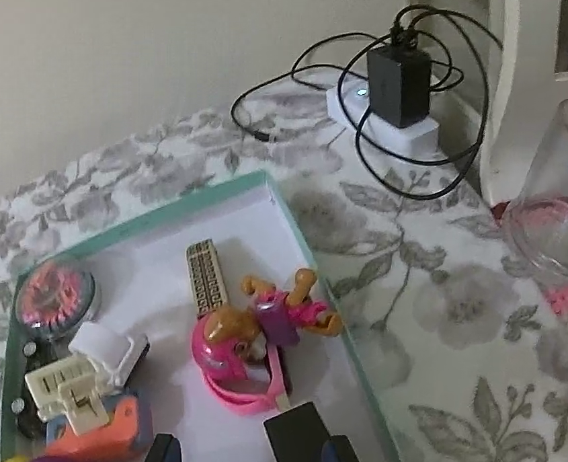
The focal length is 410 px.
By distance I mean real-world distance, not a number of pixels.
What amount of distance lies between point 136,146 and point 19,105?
18.4cm

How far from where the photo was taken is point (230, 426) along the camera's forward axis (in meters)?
0.217

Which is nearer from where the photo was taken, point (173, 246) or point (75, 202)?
point (173, 246)

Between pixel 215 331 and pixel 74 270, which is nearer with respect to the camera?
pixel 215 331

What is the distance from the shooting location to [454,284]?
264 millimetres

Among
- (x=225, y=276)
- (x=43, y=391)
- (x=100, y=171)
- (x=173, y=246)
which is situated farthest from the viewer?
(x=100, y=171)

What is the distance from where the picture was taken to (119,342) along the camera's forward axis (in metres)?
0.217

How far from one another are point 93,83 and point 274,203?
1.055 feet

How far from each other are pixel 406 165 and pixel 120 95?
365 millimetres

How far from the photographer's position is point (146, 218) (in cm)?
32.7

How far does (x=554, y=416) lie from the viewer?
188 millimetres

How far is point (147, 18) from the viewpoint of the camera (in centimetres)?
44.6

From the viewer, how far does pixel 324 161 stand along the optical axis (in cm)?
38.1

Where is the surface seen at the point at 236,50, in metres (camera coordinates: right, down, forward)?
(-0.056, -0.239, 0.503)

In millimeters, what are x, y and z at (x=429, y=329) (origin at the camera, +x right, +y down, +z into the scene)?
(93, 58, 243)

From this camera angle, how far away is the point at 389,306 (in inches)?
10.26

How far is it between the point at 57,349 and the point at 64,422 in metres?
0.072

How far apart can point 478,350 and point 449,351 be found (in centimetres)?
2.0

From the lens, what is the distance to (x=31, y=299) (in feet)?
0.935

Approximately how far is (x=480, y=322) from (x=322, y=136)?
0.241 meters

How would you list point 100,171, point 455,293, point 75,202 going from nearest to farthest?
point 455,293
point 75,202
point 100,171

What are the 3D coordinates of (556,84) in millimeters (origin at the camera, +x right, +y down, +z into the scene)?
(203, -125, 251)

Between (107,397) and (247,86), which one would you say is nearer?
(107,397)
